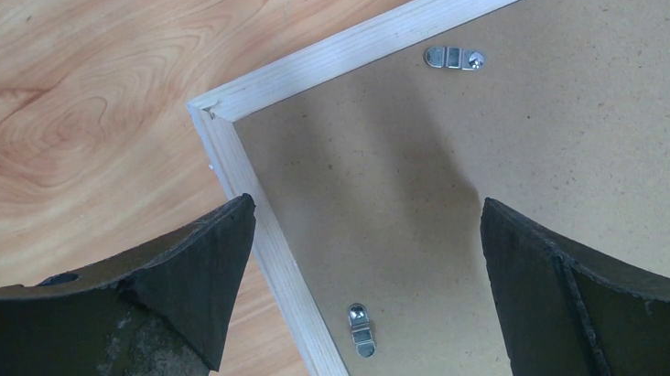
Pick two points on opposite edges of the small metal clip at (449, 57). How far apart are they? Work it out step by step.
Actual span: about 2.3 cm
Edges: (424, 55), (484, 60)
Apparent span = sqrt((484 - 424)^2 + (60 - 55)^2) = 60 px
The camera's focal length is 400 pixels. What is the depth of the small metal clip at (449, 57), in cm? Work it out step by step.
Distance = focal length * actual span / apparent span = 400 * 2.3 / 60 = 15.3 cm
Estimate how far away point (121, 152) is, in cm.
17.5
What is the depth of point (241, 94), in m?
0.155
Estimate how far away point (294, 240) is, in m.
0.166
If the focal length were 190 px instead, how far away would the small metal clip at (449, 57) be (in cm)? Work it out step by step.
Distance = focal length * actual span / apparent span = 190 * 2.3 / 60 = 7.3 cm
